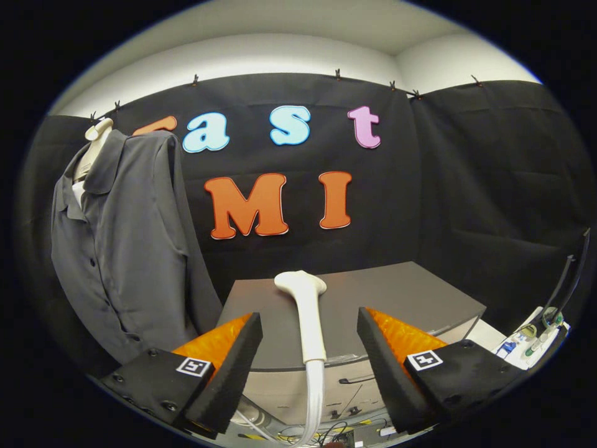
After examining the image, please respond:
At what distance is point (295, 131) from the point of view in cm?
92.3

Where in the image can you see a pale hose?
(313,398)

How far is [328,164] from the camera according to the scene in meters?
0.988

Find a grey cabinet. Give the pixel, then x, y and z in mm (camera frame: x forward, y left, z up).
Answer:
(402, 298), at (389, -233, -193)

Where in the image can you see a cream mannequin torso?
[97,134]

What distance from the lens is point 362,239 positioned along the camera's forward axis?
110.0cm

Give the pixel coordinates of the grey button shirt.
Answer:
(122, 249)

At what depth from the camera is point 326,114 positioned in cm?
92.6

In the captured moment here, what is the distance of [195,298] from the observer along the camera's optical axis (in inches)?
11.87

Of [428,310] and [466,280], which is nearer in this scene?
[428,310]

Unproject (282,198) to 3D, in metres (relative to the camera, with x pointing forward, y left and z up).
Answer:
(0.985, 0.081, 0.145)

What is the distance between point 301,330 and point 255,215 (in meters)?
0.761

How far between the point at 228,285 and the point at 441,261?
50.36 inches

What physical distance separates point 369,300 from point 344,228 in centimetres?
69.6

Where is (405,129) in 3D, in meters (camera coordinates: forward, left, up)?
(1.012, -0.655, 0.689)

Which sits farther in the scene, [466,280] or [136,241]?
[466,280]

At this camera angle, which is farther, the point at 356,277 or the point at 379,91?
the point at 379,91

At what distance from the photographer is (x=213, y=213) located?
0.944m

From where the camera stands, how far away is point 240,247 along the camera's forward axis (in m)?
1.000

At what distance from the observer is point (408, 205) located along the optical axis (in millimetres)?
1096

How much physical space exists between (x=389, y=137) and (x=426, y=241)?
77.5 centimetres

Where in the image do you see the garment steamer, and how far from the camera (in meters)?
(306,314), 0.328 meters
